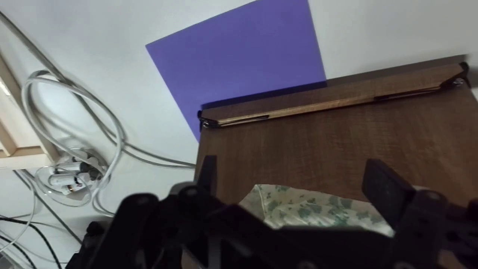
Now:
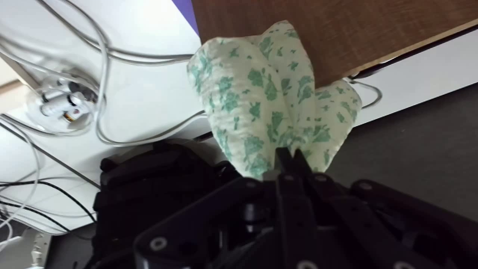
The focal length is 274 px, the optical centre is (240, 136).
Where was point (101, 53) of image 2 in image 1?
[117, 146]
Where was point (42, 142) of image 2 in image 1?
[44, 194]
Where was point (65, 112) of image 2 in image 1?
[69, 185]
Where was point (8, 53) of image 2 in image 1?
[40, 128]
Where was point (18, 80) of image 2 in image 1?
[40, 148]
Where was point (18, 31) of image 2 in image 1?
[56, 113]
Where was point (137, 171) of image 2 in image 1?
hidden
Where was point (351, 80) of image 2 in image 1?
hidden
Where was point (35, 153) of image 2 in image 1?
[35, 201]
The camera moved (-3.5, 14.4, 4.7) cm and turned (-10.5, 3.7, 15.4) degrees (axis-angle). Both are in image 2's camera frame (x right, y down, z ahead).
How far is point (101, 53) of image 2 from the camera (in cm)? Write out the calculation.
Same point in image 1: (117, 146)
Lens distortion: small
With the camera's turn undone = (117, 146) rotated by (10.5, -3.7, -15.4) degrees = (96, 132)
Parallax in y = 132 - 53 = 79 px
Pixels from centre = 132 - 136 = -4 px
Depth = (focal length * move down - pixels from centre * move ahead) / parallax = (274 * 14.4 - (-4) * 4.7) / 79 = (3945.6 - (-18.8)) / 79 = 3964.4 / 79 = 50.2 cm
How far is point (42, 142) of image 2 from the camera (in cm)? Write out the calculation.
Same point in image 1: (44, 194)
Lens distortion: small
With the camera's turn undone = (44, 194) rotated by (10.5, -3.7, -15.4) degrees = (41, 197)
Parallax in y = 197 - 142 = 55 px
Pixels from centre = 197 - 136 = 61 px
Depth = (focal length * move down - pixels from centre * move ahead) / parallax = (274 * 14.4 - 61 * 4.7) / 55 = (3945.6 - 286.7) / 55 = 3658.9 / 55 = 66.5 cm
